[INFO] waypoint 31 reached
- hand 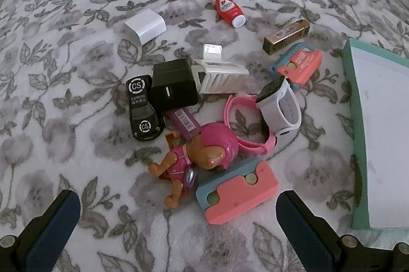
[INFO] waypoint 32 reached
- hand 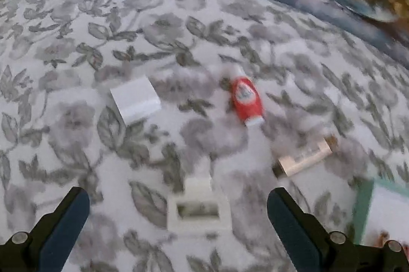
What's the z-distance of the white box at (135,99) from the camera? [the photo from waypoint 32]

9.1 inches

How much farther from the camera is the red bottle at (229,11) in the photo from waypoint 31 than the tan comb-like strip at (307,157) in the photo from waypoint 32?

3.1 inches

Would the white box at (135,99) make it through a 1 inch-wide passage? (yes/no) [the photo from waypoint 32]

No

